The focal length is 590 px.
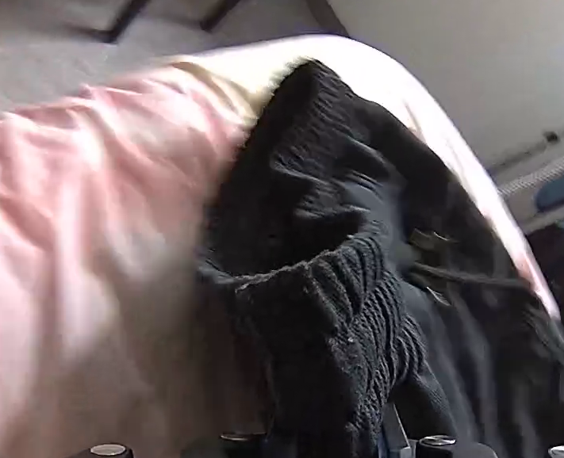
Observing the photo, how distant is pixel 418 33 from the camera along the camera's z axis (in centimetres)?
166.2

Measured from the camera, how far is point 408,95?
573mm

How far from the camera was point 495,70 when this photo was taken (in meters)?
1.57

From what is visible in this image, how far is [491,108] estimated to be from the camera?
1616 mm

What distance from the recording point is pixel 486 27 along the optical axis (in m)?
1.54

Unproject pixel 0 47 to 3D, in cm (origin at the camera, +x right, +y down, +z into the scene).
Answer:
(-52.6, -34.1, 98.4)

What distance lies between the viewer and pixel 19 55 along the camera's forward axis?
1.01 meters

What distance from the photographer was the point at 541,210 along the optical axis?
4.441ft

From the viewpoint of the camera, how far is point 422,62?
1686 mm

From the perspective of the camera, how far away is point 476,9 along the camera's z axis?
1.54 m
